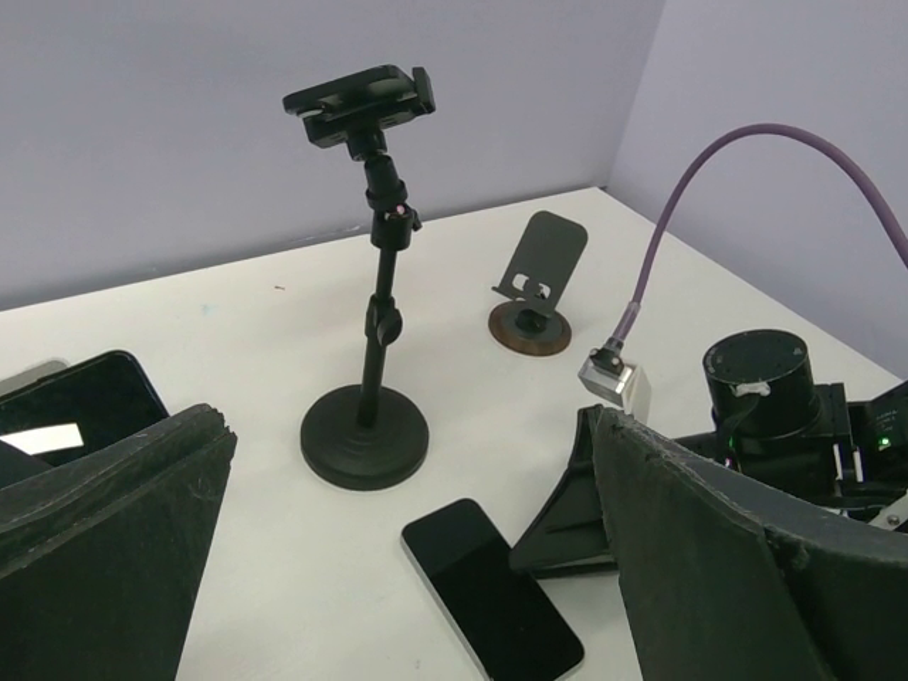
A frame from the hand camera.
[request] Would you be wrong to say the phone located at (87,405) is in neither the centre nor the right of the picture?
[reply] no
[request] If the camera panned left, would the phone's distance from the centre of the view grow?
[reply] no
